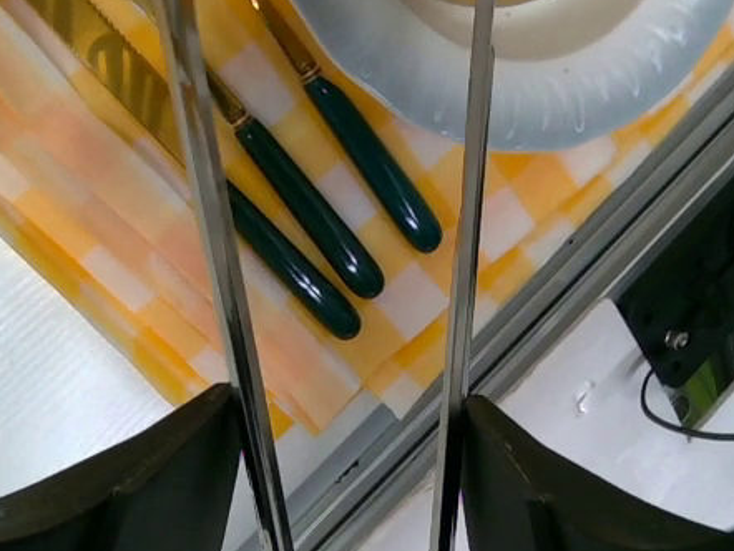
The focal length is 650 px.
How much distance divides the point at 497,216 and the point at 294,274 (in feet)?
0.291

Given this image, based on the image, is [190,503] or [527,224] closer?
[190,503]

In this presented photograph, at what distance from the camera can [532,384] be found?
1.026 ft

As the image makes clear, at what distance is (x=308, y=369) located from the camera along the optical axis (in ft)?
0.850

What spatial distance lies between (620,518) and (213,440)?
0.262 feet

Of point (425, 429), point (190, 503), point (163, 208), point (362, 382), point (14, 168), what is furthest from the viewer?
point (425, 429)

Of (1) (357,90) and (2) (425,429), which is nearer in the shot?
(1) (357,90)

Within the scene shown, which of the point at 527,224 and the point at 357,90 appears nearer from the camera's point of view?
the point at 357,90

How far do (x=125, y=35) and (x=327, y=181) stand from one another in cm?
8.3

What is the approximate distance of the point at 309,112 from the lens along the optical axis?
24.2 centimetres

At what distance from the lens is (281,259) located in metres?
0.244

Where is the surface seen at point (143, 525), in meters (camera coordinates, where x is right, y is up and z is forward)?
(-0.031, -0.035, 0.089)

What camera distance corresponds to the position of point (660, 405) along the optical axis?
354mm

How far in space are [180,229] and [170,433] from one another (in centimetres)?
12.7

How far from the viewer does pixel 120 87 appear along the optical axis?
213mm

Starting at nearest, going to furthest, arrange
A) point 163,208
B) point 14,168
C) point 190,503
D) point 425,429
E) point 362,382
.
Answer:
point 190,503 < point 14,168 < point 163,208 < point 362,382 < point 425,429

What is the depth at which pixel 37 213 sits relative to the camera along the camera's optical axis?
0.209 meters

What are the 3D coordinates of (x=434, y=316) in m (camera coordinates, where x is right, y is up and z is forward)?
(0.029, -0.018, 0.276)

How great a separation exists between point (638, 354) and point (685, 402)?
56mm

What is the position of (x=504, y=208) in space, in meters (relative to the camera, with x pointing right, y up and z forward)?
(0.057, 0.027, 0.273)

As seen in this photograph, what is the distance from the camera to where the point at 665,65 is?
0.255 metres

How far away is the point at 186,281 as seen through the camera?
0.231 meters
